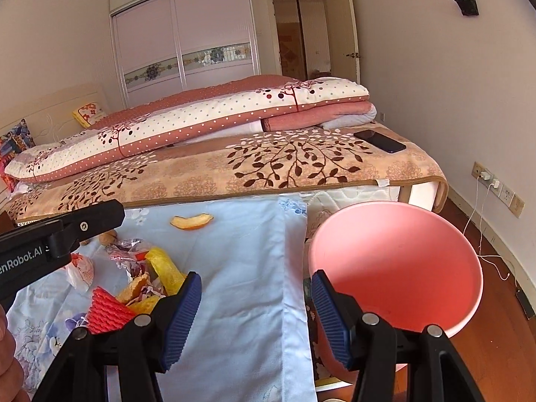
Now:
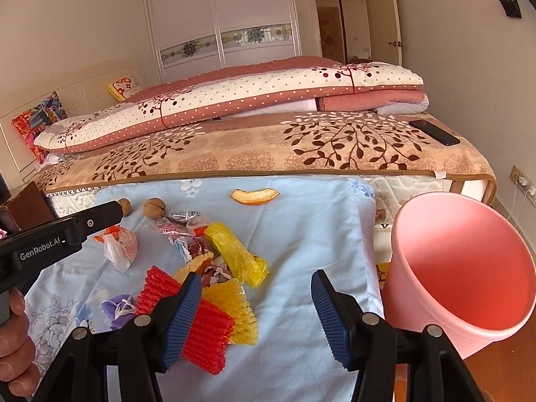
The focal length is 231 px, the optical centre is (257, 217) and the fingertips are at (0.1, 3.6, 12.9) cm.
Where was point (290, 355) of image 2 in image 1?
[214, 360]
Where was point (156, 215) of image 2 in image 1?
[109, 242]
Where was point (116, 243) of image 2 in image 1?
[75, 269]
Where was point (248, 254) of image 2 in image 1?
[179, 274]
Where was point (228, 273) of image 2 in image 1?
[160, 291]
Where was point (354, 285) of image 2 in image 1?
[271, 298]
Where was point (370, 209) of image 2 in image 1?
[300, 225]
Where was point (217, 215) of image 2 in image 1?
[158, 241]
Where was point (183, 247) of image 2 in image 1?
[126, 270]
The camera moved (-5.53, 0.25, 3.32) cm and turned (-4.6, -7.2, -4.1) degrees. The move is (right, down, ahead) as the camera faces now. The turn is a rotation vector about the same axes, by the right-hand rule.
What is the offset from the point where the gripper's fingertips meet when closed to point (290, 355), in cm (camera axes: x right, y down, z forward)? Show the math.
Match in image 1: (214, 360)
Lens distortion: too large to triangulate
Depth by eye ≈ 16.9 cm
Right of the camera ≈ 2.8 cm
Down from the camera ≈ 11.6 cm
Offset = (right, down, depth) − fingertips = (2.8, 11.6, 16.9) − (0.1, 3.6, 12.9) = (2.7, 8.0, 4.0) cm
Between the fingers? no
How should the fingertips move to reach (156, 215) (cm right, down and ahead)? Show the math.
Match in image 1: (109, 242)
Lens distortion: too large to triangulate
Depth by eye ≈ 34.1 cm
Right of the camera ≈ -16.0 cm
Down from the camera ≈ -0.4 cm
Offset = (right, down, depth) − fingertips = (-16.0, -0.4, 34.1) − (0.1, 3.6, 12.9) = (-16.1, -4.0, 21.2) cm
Between the fingers? no
